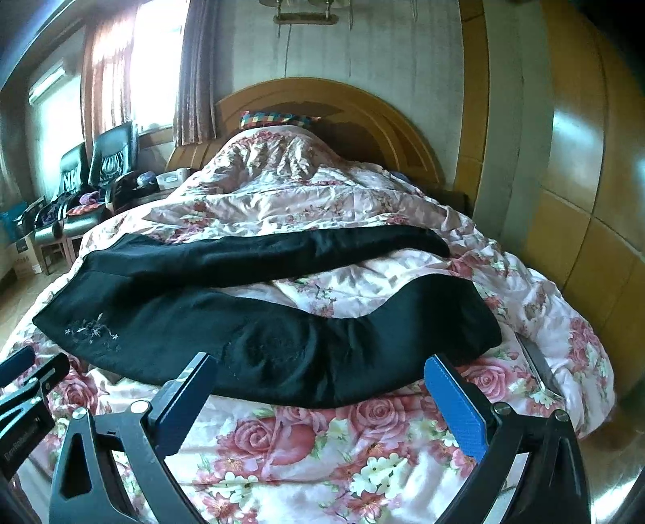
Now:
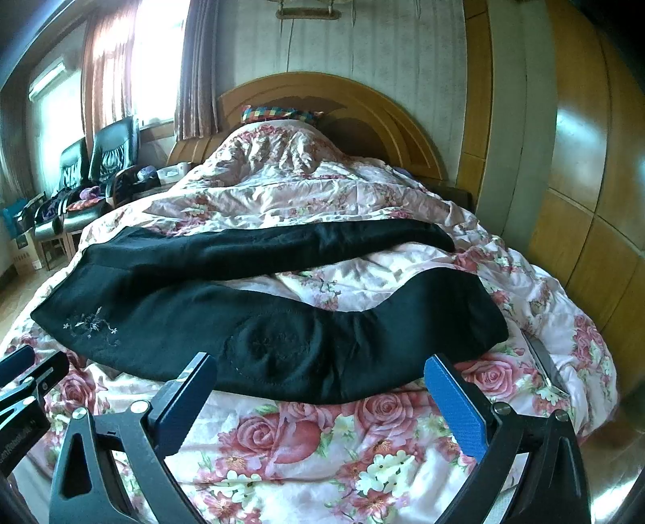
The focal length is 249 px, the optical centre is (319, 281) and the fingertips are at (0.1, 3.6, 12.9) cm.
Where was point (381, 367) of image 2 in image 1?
[374, 372]
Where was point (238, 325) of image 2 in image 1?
[235, 332]
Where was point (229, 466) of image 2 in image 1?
[227, 467]
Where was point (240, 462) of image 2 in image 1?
[237, 463]
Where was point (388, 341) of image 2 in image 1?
[381, 346]
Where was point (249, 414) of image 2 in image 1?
[246, 417]
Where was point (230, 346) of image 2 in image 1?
[227, 352]
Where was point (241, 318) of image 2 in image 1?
[238, 324]
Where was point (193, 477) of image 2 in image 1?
[192, 478]
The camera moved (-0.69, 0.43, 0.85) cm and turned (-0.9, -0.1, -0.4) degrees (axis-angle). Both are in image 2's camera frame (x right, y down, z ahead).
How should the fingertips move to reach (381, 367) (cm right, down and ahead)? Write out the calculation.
Same point in image 1: (374, 372)
Lens distortion: small
Without the rotation = (374, 372) rotated by (0.9, 0.1, 0.4) degrees = (374, 368)
Shift in x = 374 - 381 = -7 px, too small to triangulate
Depth by eye ≈ 26.9 cm
Right of the camera ≈ 7.1 cm
Down from the camera ≈ 9.9 cm
Offset = (right, down, depth) - fingertips = (7.1, 9.9, 26.9) - (0.1, 3.6, 12.9) = (7.0, 6.3, 14.0) cm
Between the fingers? no
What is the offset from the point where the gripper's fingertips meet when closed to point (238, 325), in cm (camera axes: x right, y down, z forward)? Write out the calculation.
Same point in image 1: (235, 332)
Lens distortion: small
Without the rotation = (235, 332) rotated by (0.9, 0.1, 0.4) degrees = (235, 327)
Shift in x = 235 - 238 = -3 px, too small to triangulate
Depth by eye ≈ 34.1 cm
Right of the camera ≈ -11.8 cm
Down from the camera ≈ 6.3 cm
Offset = (right, down, depth) - fingertips = (-11.8, 6.3, 34.1) - (0.1, 3.6, 12.9) = (-11.9, 2.7, 21.2) cm
Between the fingers? no
